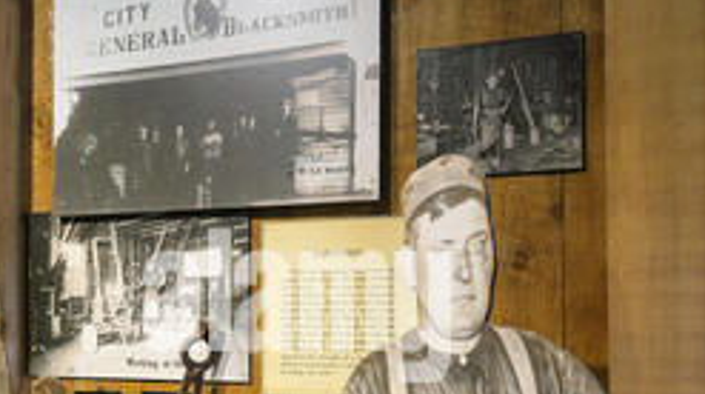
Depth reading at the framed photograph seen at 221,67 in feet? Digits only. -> 7.7
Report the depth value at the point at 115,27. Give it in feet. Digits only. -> 8.1
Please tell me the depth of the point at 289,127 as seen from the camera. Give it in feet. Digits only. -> 7.5
